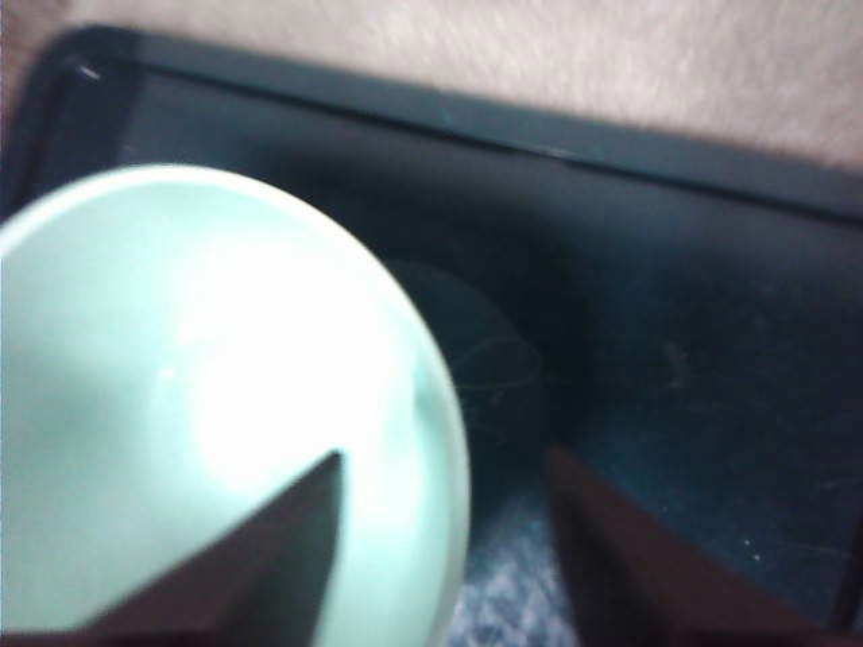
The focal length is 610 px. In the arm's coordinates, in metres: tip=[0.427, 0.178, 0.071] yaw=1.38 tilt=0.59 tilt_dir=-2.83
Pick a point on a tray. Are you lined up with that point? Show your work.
Tray: at (646, 325)
Going straight down, the gripper lands at: (447, 467)
Offset right in the picture ≈ 0.041 m
Offset up in the picture ≈ 0.032 m
Picture right, in the arm's axes = (cos(yaw), sin(yaw)) = (cos(1.38), sin(1.38)) = (0.190, 0.982)
Picture up, in the arm's axes = (-sin(yaw), cos(yaw)) = (-0.982, 0.190)
Move = offset right × picture right + offset up × picture up = 0.041 × (0.190, 0.982) + 0.032 × (-0.982, 0.190) = (-0.024, 0.046) m
Goal = tip + move = (0.427, 0.178) + (-0.024, 0.046) = (0.403, 0.224) m
Distance to move = √((-0.024)² + 0.046²) = 0.052 m
Lined up (within 0.02 m)? 0.052 ≥ 0.02, so no
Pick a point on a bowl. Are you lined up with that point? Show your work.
Bowl: at (201, 405)
Going straight down, the gripper lands at: (447, 467)
Offset right in the picture ≈ -0.075 m
Offset up in the picture ≈ 0.012 m
Picture right, in the arm's axes = (cos(yaw), sin(yaw)) = (cos(1.38), sin(1.38)) = (0.190, 0.982)
Picture up, in the arm's axes = (-sin(yaw), cos(yaw)) = (-0.982, 0.190)
Move = offset right × picture right + offset up × picture up = -0.075 × (0.190, 0.982) + 0.012 × (-0.982, 0.190) = (-0.026, -0.071) m
Goal = tip + move = (0.427, 0.178) + (-0.026, -0.071) = (0.401, 0.107) m
Distance to move = √((-0.026)² + (-0.071)²) = 0.076 m
Lined up (within 0.02 m)? 0.076 ≥ 0.02, so no
